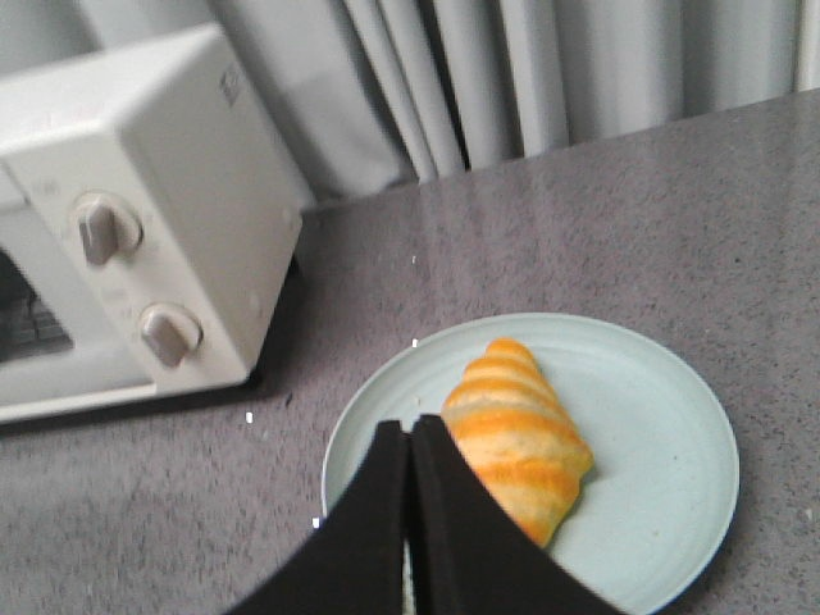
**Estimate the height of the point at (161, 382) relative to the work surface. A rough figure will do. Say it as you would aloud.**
Four centimetres.

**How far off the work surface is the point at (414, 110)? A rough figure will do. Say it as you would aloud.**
Seven centimetres.

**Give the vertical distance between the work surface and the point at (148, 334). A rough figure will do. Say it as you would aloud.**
Nine centimetres.

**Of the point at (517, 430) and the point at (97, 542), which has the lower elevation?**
The point at (97, 542).

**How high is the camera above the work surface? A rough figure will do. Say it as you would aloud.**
Twenty-seven centimetres.

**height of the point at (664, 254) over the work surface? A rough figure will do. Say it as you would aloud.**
Zero centimetres.

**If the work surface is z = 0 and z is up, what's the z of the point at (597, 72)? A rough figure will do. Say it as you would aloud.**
Six centimetres.

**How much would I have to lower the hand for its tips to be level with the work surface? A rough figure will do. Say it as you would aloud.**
Eighteen centimetres.

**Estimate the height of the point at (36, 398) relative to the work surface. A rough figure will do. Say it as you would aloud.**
Four centimetres.

